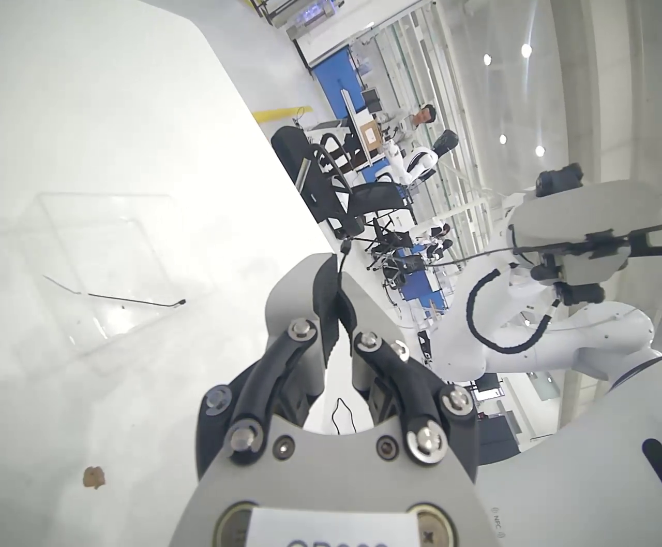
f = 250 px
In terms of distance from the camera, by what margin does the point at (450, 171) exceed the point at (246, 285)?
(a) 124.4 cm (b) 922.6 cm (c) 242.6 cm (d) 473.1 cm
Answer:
(d)
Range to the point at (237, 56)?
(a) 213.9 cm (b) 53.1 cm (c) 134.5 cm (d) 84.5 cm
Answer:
(a)
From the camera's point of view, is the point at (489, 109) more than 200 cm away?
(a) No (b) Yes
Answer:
(b)
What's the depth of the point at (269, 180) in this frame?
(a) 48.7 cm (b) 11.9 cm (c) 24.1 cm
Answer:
(a)
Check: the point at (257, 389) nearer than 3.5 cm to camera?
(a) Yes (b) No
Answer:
(b)
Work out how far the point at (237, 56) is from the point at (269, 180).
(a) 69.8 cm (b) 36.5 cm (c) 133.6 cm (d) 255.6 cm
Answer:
(d)
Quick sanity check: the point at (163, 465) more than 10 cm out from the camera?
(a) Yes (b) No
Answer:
(a)
